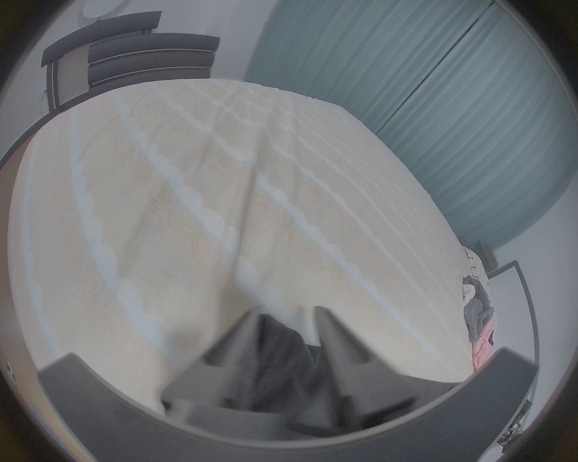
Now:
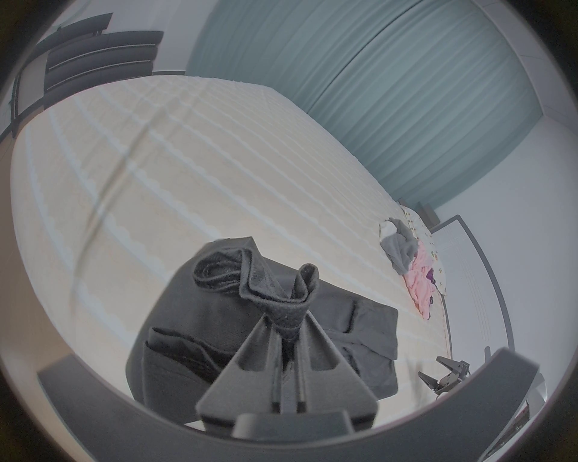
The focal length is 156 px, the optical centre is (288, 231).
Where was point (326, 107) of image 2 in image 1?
[395, 131]
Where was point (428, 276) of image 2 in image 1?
[489, 339]
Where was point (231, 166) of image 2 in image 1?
[378, 254]
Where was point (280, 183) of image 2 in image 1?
[413, 268]
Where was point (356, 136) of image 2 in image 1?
[424, 165]
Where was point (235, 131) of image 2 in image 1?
[357, 181]
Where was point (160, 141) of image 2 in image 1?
[283, 209]
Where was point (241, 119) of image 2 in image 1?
[350, 157]
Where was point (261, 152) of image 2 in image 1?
[388, 217]
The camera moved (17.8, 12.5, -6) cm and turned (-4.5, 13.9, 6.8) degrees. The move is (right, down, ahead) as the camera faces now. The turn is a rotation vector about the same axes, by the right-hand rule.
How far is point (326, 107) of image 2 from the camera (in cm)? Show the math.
Same point in image 1: (395, 131)
Lens distortion: too large to triangulate
Depth ~ 114.3 cm
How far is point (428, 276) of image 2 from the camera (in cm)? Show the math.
Same point in image 1: (489, 339)
Lens distortion: too large to triangulate
Depth ~ 53.9 cm
